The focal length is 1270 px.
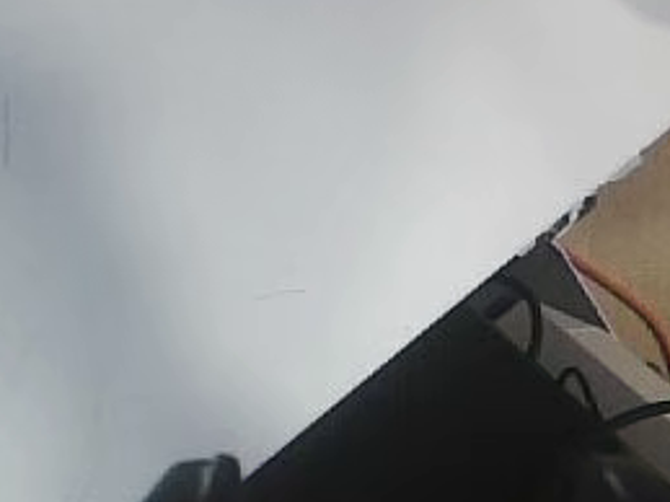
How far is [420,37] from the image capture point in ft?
1.118

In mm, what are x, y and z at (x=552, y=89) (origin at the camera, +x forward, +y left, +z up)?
(356, -61, 46)

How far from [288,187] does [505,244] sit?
6.7 cm

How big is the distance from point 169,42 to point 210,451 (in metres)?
0.105

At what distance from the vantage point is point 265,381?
0.336 metres

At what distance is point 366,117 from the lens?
13.29 inches

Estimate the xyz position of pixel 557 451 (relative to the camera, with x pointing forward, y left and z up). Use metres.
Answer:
(0.796, -0.140, -0.126)

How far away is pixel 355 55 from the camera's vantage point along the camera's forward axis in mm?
335

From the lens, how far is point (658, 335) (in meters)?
1.338

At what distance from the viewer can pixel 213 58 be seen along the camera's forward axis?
1.054ft

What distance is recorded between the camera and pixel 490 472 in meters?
0.774

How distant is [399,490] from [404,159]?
1.456ft

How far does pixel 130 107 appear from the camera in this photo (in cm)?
31.5

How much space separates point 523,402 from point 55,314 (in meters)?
0.573

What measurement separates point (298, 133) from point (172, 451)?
0.289 ft

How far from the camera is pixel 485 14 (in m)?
0.347

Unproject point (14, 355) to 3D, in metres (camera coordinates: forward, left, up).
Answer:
(0.311, 0.077, -0.025)
